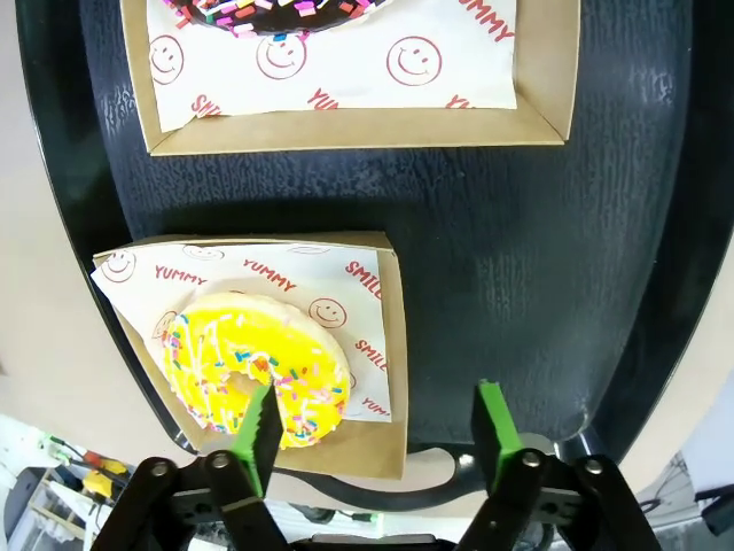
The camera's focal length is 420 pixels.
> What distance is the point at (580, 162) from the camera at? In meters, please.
0.138 m.
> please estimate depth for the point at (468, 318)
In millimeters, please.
185 mm.
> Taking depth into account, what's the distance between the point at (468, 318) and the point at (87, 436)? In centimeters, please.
40.2 cm.
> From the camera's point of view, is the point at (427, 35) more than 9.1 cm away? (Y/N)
Y.
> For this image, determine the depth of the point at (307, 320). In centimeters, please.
15.5 cm.
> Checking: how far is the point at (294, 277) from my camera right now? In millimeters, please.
147 mm.
